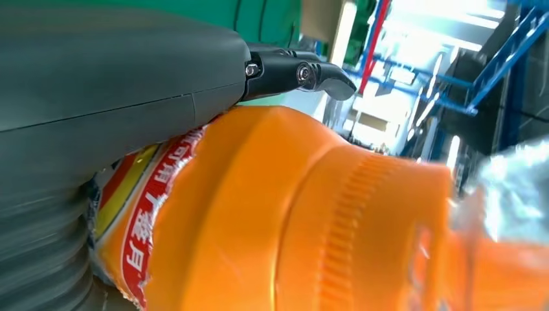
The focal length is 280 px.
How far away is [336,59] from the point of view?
0.69 m

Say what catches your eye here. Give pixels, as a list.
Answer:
- bottle [291, 214]
